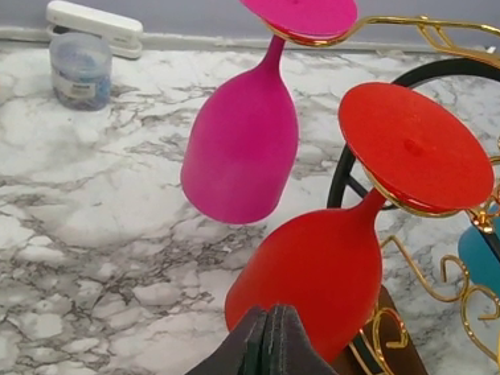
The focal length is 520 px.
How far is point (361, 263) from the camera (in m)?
0.268
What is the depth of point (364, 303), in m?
0.285
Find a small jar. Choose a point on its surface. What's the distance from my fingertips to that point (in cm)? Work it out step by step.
Where the fingertips would meet: at (269, 317), depth ≈ 14.9 cm
Small jar: at (82, 60), depth ≈ 51.1 cm
Ahead = object depth - fingertip depth = 51.1 - 14.9 = 36.2 cm
Right of the fingertips ≈ -20.3 cm
Down from the fingertips ≈ -21.0 cm
Straight-line distance = √(ahead² + right² + down²) = √(36.2² + (-20.3)² + (-21.0)²) = 46.5 cm
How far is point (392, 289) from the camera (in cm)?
53.8
